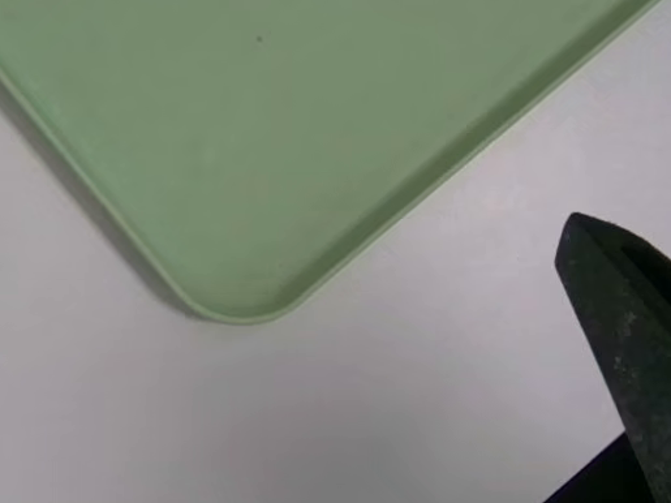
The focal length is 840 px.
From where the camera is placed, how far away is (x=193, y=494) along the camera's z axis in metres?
0.333

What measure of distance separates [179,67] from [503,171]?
140 millimetres

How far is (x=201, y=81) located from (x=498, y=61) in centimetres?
12.1

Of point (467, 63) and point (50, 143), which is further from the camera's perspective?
point (467, 63)

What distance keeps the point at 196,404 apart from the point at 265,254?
0.066m

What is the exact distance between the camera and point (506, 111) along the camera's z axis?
0.359 m

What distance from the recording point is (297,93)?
332mm

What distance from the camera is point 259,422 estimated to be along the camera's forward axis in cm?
33.9

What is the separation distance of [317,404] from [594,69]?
18.0cm

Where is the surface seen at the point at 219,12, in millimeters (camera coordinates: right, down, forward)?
(-45, -92, 321)

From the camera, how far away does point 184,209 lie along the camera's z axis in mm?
322

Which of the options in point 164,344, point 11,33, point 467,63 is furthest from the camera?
point 467,63

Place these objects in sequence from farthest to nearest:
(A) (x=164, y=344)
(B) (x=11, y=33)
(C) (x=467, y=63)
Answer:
1. (C) (x=467, y=63)
2. (A) (x=164, y=344)
3. (B) (x=11, y=33)

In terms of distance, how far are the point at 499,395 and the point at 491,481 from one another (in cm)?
3.7

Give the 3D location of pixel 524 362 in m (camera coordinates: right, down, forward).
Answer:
(0.077, 0.047, 0.372)

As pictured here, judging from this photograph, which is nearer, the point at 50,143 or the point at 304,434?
the point at 50,143

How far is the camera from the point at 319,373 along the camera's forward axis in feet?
1.133

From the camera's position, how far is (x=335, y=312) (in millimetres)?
346

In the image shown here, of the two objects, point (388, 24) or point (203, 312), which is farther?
point (388, 24)

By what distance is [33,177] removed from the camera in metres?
0.306

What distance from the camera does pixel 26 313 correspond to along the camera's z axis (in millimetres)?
308

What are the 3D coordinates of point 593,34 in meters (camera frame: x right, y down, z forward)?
(0.103, -0.088, 0.368)

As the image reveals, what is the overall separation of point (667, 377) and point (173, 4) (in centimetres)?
25.9
